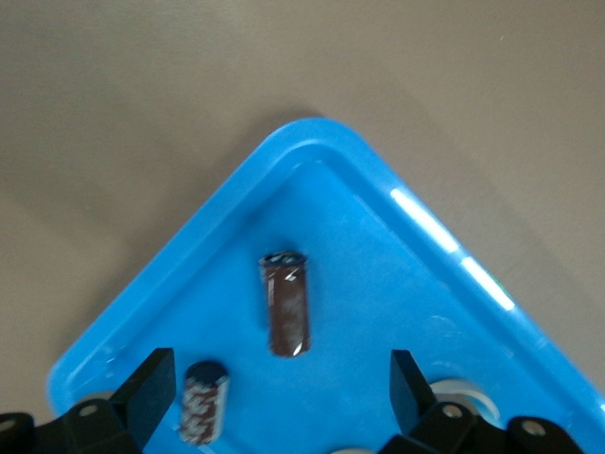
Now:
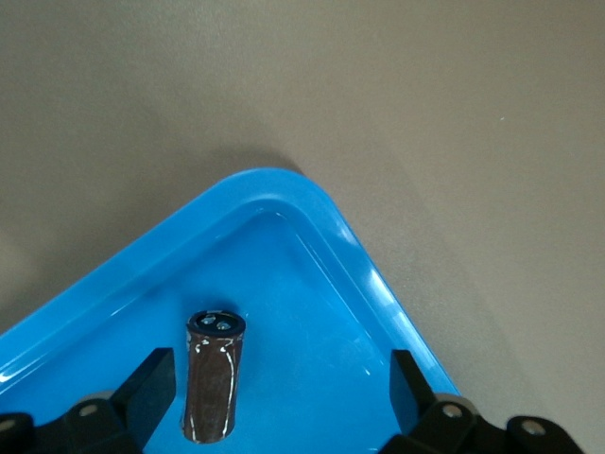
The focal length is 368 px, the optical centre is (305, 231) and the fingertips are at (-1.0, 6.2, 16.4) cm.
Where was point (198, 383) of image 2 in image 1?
[276, 307]
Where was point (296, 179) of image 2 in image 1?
[328, 123]
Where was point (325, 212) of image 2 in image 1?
[358, 148]
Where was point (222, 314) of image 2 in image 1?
[286, 253]
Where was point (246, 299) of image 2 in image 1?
[304, 237]
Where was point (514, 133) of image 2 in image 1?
[516, 49]
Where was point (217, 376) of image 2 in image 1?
[291, 299]
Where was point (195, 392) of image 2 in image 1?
[276, 315]
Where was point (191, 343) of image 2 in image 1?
[265, 275]
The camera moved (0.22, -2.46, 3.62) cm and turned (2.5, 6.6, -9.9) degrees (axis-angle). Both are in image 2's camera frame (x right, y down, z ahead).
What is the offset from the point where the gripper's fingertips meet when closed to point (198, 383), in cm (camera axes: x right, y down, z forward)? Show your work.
In image 1: (276, 307)
Lens distortion: small
Without the rotation = (276, 307) rotated by (-2.5, -6.6, 9.9) degrees = (218, 315)
Shift in y = 315 − 383 = -68 px
Pixels from centre = 315 − 231 = 84 px
Depth = (focal length × move down − pixels from centre × move ahead) ÷ shift = (368 × (-2.46) − 84 × 3.62) ÷ (-68) = (-905.28 − 304.08) ÷ (-68) = -1209.36 ÷ (-68) = 17.8 cm
Right of the camera = (x − centre x) × depth ÷ focal length = (198 − 305) × 17.8 ÷ 368 = -5.2 cm
Down from the camera = (y − centre y) × depth ÷ focal length = (383 − 231) × 17.8 ÷ 368 = 7.4 cm
From the fingertips = (right, down, depth) − fingertips = (-5.2, 7.4, 17.8) − (-1.0, 6.2, 16.4) = (-4.2, 1.2, 1.4) cm
Is that point where the fingertips would close? maybe
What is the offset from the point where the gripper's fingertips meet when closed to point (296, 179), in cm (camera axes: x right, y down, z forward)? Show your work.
In image 1: (328, 123)
Lens distortion: small
Without the rotation = (328, 123) rotated by (-2.5, -6.6, 9.9) degrees = (302, 142)
Shift in y = 142 − 179 = -37 px
Pixels from centre = 142 − 231 = -89 px
Depth = (focal length × move down − pixels from centre × move ahead) ÷ shift = (368 × (-2.46) − (-89) × 3.62) ÷ (-37) = (-905.28 − (-322.18)) ÷ (-37) = -583.1 ÷ (-37) = 15.8 cm
Right of the camera = (x − centre x) × depth ÷ focal length = (296 − 305) × 15.8 ÷ 368 = -0.4 cm
Down from the camera = (y − centre y) × depth ÷ focal length = (179 − 231) × 15.8 ÷ 368 = -2.2 cm
From the fingertips = (right, down, depth) − fingertips = (-0.4, -2.2, 15.8) − (-1.0, 6.2, 16.4) = (0.6, -8.4, -0.6) cm
Is that point where the fingertips would close? no
